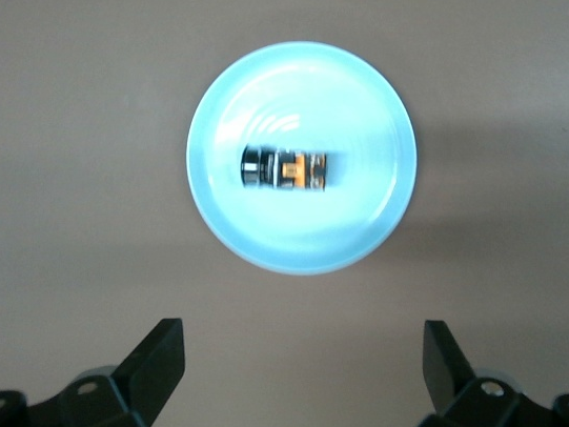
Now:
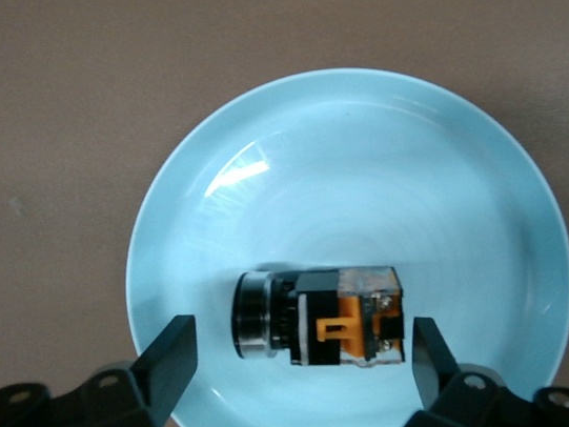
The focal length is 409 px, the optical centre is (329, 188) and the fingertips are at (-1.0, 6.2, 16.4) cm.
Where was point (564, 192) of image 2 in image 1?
[422, 124]
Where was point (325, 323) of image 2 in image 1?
[287, 167]
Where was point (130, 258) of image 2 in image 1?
[190, 133]
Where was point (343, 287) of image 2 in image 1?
[297, 153]
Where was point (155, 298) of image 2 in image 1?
[201, 153]
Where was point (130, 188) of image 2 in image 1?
[191, 97]
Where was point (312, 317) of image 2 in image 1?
[281, 163]
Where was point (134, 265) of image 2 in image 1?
[192, 135]
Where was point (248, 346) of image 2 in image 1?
[249, 180]
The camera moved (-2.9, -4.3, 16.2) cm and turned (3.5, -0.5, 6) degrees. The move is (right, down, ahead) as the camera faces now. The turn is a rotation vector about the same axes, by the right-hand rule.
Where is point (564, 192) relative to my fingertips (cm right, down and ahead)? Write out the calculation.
Same point in image 1: (422, 124)
Lens distortion: small
Without the rotation = (422, 124) rotated by (-3.5, 0.5, -6) degrees = (419, 140)
Disparity in x = 419 − 564 = -145 px
Pixels from centre = 419 − 329 = 90 px
Depth = (focal length × move right − pixels from centre × move ahead) / disparity = (409 × (-2.9) − 90 × 16.2) / (-145) = (-1186.1 − 1458) / (-145) = -2644.1 / (-145) = 18.2 cm
Right of the camera = (x − centre x) × depth / focal length = (564 − 329) × 18.2 / 409 = 10.5 cm
Down from the camera = (y − centre y) × depth / focal length = (192 − 188) × 18.2 / 409 = 0.2 cm
From the fingertips = (right, down, depth) − fingertips = (10.5, 0.2, 18.2) − (-1.0, 6.2, 16.4) = (11.5, -6.0, 1.8) cm
Is that point where the fingertips would close? no
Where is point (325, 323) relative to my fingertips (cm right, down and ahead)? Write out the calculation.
Same point in image 1: (287, 167)
Lens distortion: small
Without the rotation = (287, 167) rotated by (-3.5, 0.5, -6) degrees = (290, 196)
Disparity in y = 196 − 323 = -127 px
Pixels from centre = 196 − 188 = 8 px
Depth = (focal length × move down − pixels from centre × move ahead) / disparity = (409 × (-4.3) − 8 × 16.2) / (-127) = (-1758.7 − 129.6) / (-127) = -1888.3 / (-127) = 14.9 cm
Right of the camera = (x − centre x) × depth / focal length = (325 − 329) × 14.9 / 409 = -0.1 cm
Down from the camera = (y − centre y) × depth / focal length = (323 − 188) × 14.9 / 409 = 4.9 cm
From the fingertips = (right, down, depth) − fingertips = (-0.1, 4.9, 14.9) − (-1.0, 6.2, 16.4) = (0.9, -1.3, -1.5) cm
Is that point where the fingertips would close? maybe
